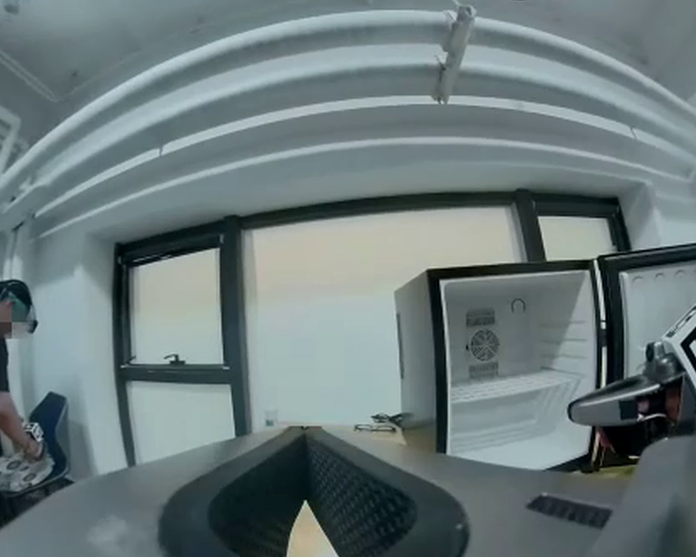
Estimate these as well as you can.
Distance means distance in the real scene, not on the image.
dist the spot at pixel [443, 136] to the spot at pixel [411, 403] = 45 inches
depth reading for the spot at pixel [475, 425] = 24 inches
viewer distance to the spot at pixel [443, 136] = 44 inches
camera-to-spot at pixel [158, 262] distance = 51 inches
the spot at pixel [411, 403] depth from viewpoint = 24 inches
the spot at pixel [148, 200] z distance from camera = 42 inches
